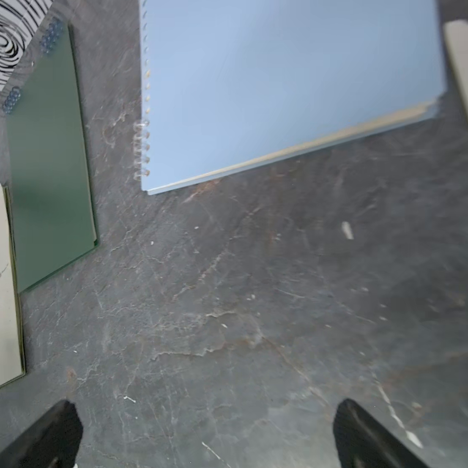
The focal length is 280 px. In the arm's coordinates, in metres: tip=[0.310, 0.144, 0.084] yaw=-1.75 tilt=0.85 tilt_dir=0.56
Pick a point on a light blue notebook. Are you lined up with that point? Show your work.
Light blue notebook: at (270, 80)
Going straight down, the gripper lands at: (292, 367)
Offset right in the picture ≈ -0.006 m
Offset up in the picture ≈ 0.157 m
Picture right, in the arm's axes = (cos(yaw), sin(yaw)) = (cos(-1.75), sin(-1.75)) = (-0.178, -0.984)
Picture up, in the arm's axes = (-sin(yaw), cos(yaw)) = (0.984, -0.178)
Move = offset right × picture right + offset up × picture up = -0.006 × (-0.178, -0.984) + 0.157 × (0.984, -0.178) = (0.156, -0.022) m
New position = tip + move = (0.310, 0.144) + (0.156, -0.022) = (0.466, 0.122) m
Length of the move = √(0.156² + (-0.022)²) = 0.158 m
Lined up (within 0.02 m)? 0.158 ≥ 0.02, so no
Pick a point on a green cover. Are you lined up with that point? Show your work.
Green cover: at (53, 217)
Going straight down, the gripper lands at: (292, 367)
Offset right in the picture ≈ -0.282 m
Offset up in the picture ≈ 0.117 m
Picture right, in the arm's axes = (cos(yaw), sin(yaw)) = (cos(-1.75), sin(-1.75)) = (-0.178, -0.984)
Picture up, in the arm's axes = (-sin(yaw), cos(yaw)) = (0.984, -0.178)
Move = offset right × picture right + offset up × picture up = -0.282 × (-0.178, -0.984) + 0.117 × (0.984, -0.178) = (0.165, 0.257) m
New position = tip + move = (0.310, 0.144) + (0.165, 0.257) = (0.475, 0.401) m
Length of the move = √(0.165² + 0.257²) = 0.305 m
Lined up (within 0.02 m)? 0.305 ≥ 0.02, so no
